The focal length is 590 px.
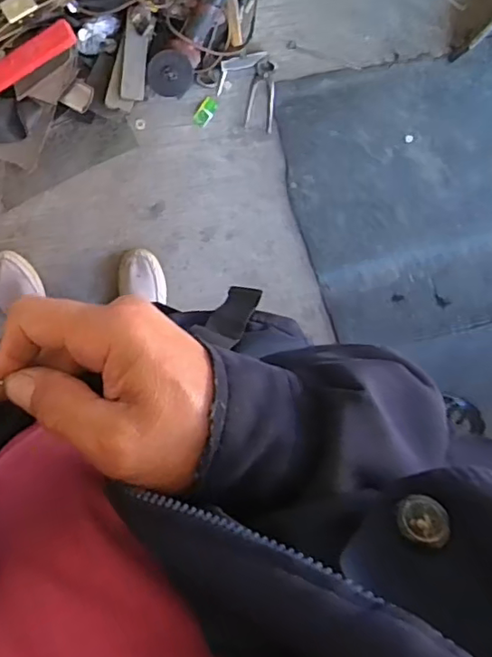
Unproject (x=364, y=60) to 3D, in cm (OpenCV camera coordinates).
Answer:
(25.8, -58.9, 124.8)

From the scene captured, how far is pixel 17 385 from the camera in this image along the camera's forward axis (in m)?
0.261

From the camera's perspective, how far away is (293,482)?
273 mm

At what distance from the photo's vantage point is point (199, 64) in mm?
1173

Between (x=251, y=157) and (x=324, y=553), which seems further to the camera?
(x=251, y=157)

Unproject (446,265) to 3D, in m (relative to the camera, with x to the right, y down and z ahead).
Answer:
(0.435, -0.150, 1.365)

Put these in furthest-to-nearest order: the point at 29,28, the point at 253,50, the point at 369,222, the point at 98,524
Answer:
the point at 369,222 → the point at 253,50 → the point at 29,28 → the point at 98,524

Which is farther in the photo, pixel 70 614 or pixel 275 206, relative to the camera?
pixel 275 206

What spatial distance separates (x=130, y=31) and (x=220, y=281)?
57.0 centimetres

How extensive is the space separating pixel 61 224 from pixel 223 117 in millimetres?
426

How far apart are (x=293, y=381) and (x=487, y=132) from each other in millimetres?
1165

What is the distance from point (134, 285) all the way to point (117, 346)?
3.310ft

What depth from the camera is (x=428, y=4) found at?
1.191 meters

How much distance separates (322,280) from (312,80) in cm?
44.7

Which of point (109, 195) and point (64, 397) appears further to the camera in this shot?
point (109, 195)

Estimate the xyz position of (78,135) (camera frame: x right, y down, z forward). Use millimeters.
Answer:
(-353, -408, 1161)

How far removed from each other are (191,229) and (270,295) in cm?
23.1

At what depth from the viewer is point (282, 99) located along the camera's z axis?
1246mm

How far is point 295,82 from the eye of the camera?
49.36 inches

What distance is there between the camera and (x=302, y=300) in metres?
1.362

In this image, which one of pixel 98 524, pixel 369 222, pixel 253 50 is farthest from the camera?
pixel 369 222

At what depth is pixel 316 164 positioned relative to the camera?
1.276m

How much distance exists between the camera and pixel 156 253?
1.284 metres
